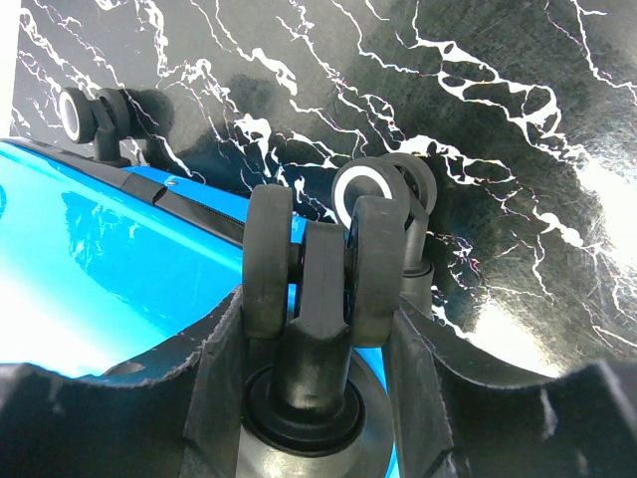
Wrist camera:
Question: Work out how far the near-corner wheel near column 115, row 105 is from the camera's viewpoint. [mm]
Answer: Roughly 391 mm from the viewpoint.

Question: What's the caster wheel near column 376, row 233's width, in mm?
Answer: 15 mm or so.

Question: What's the end-to-end length of the caster wheel near column 376, row 233, in mm?
Answer: That's around 47 mm.

